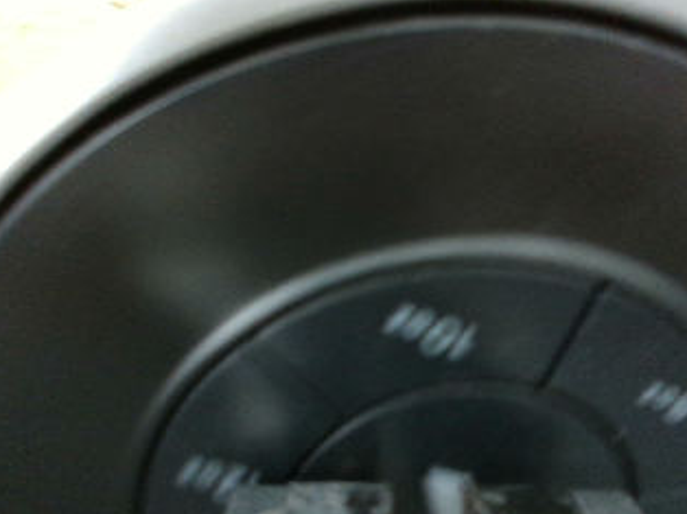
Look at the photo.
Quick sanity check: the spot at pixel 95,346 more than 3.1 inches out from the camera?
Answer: No
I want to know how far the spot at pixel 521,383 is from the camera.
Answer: Around 2.5 inches.
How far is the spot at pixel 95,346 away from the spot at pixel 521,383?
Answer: Straight line: 1.5 inches.
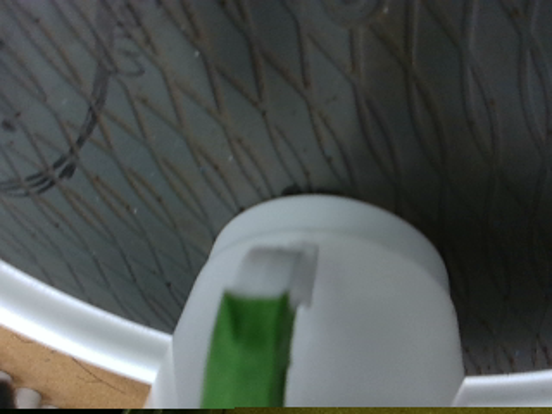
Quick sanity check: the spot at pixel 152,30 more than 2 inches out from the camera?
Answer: Yes
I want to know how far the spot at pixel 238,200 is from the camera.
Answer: Around 5.1 inches.
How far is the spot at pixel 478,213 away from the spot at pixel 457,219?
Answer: Straight line: 0.2 inches.
